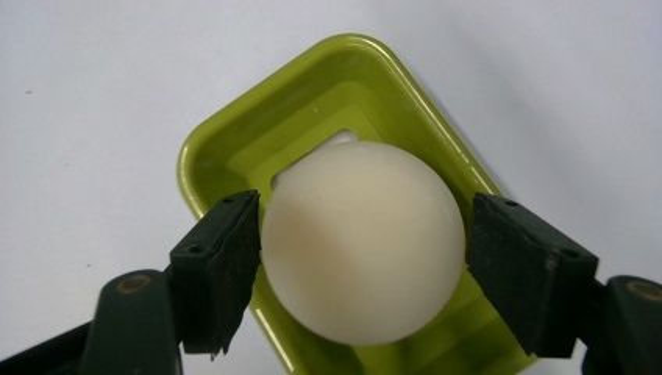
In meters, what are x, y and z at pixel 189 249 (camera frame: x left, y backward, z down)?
(0.028, -0.067, 0.012)

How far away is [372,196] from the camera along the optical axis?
10.1 centimetres

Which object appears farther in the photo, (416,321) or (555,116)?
(555,116)

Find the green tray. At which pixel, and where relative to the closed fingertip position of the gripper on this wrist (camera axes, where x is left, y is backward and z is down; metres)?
(234, 141), offset (0.046, -0.019, -0.027)

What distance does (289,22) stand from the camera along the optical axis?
16.1cm

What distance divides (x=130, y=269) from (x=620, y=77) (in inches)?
9.06

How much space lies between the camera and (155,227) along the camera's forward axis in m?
0.156

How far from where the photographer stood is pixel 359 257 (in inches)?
3.89

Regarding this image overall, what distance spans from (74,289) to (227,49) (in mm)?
135

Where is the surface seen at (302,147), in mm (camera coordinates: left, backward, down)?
(12, -144, -17)

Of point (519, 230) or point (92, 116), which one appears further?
point (92, 116)

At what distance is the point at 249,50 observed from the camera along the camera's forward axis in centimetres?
16.2

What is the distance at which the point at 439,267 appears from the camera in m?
0.099

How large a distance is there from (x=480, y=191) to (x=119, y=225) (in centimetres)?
15.7

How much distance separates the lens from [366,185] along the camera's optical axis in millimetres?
102

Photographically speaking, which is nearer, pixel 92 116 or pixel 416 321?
pixel 416 321

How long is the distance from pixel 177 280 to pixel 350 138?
0.097 metres

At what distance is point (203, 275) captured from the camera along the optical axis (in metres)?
0.064
